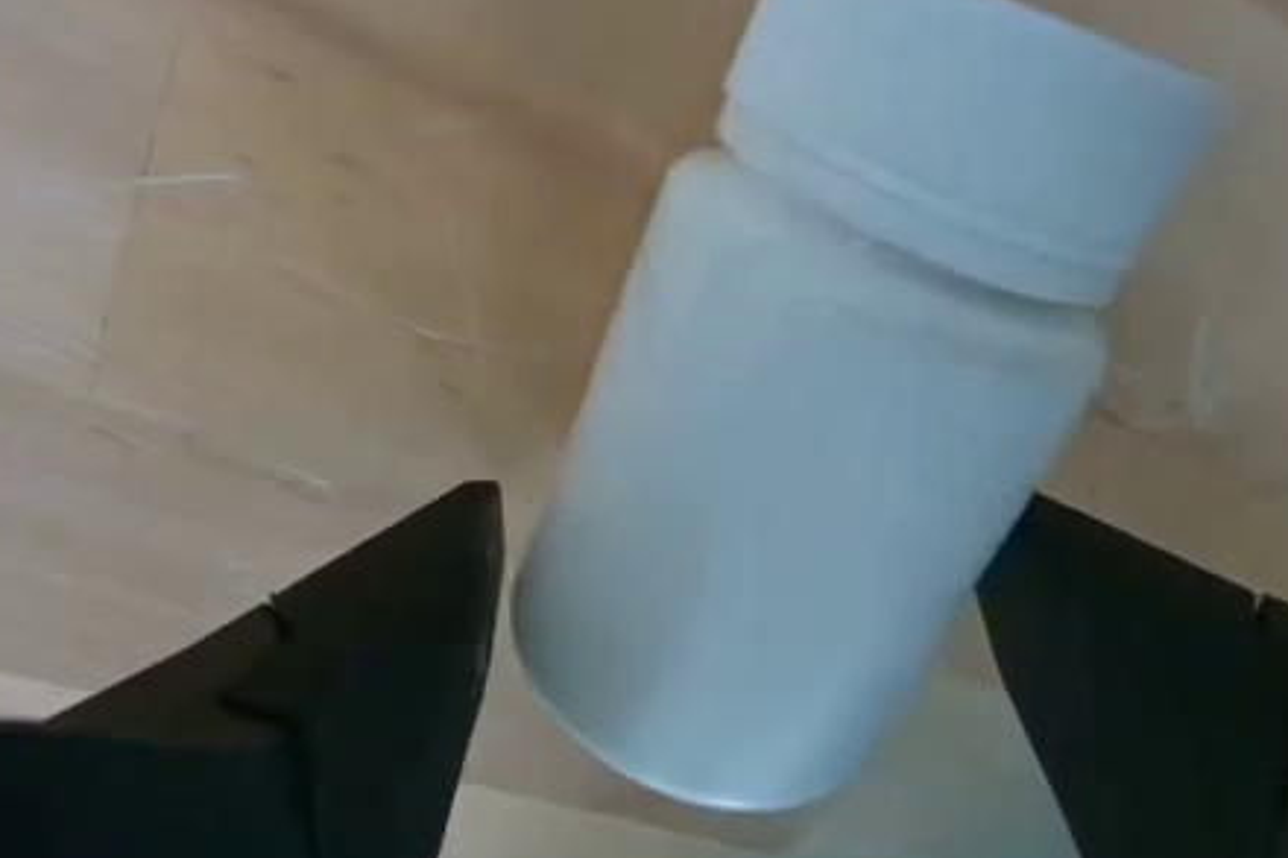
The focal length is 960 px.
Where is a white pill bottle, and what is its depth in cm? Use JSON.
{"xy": [853, 361], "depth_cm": 7.0}
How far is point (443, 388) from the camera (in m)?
0.111
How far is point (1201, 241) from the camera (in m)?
0.112
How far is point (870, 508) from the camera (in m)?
0.075
